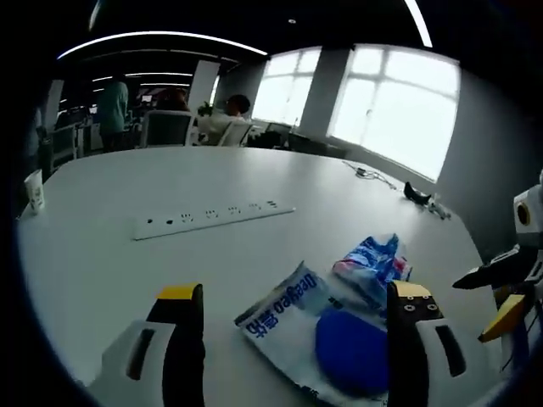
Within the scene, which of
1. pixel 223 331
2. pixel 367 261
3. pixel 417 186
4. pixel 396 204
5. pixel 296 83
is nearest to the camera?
pixel 223 331

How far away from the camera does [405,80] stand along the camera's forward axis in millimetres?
1494

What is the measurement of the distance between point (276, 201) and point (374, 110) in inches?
92.54

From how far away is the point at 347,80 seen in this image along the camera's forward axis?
6.967ft

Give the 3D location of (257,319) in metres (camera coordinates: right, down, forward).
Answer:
(-0.026, 0.091, 0.127)

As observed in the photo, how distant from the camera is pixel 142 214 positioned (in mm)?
213

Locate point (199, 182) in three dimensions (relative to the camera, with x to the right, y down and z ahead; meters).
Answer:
(-0.200, -0.059, 0.366)

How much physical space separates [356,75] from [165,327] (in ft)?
9.905

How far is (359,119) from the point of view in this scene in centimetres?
213.8

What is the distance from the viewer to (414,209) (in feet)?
2.186

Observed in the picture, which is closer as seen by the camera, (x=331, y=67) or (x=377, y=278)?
(x=377, y=278)

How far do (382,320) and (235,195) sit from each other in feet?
1.076

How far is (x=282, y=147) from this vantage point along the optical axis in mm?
2482

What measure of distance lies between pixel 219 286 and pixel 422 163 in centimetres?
226.9

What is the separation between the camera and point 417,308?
63mm

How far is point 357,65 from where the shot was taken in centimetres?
193.5

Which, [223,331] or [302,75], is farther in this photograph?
[302,75]
